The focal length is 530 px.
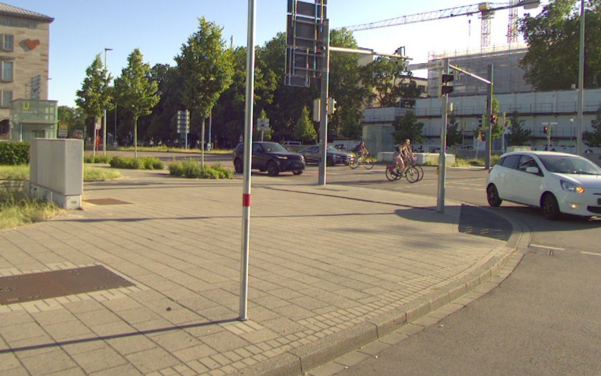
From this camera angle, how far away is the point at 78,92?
31.9m

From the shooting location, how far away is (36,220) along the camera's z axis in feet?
26.1

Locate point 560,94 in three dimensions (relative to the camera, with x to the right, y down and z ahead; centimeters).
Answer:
(3042, -1099, 6837)

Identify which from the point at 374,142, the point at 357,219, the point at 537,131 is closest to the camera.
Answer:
the point at 357,219

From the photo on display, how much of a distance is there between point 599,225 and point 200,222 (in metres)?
7.98

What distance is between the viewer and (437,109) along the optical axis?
80.4 meters

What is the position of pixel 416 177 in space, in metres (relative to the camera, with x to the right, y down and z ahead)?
(4.93, -0.49, 24.34)

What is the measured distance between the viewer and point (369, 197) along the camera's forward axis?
15.1m

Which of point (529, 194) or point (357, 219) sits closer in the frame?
point (357, 219)

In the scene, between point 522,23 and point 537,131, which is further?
point 522,23

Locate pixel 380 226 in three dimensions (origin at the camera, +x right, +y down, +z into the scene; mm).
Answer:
(1384, 641, 9993)

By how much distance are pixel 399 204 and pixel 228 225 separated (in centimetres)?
616

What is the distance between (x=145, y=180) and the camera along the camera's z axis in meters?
17.1

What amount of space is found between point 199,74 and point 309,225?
503 inches

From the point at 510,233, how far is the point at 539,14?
78.3 m

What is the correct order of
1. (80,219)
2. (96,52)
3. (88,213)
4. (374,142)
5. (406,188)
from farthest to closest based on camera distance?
1. (374,142)
2. (96,52)
3. (406,188)
4. (88,213)
5. (80,219)

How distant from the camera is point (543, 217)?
12.7 metres

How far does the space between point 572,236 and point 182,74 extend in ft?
52.1

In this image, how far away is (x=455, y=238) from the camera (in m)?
9.10

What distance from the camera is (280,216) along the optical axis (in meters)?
10.4

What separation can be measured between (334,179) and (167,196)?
35.8ft

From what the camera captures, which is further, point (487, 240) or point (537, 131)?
point (537, 131)

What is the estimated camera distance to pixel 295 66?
20.1 meters
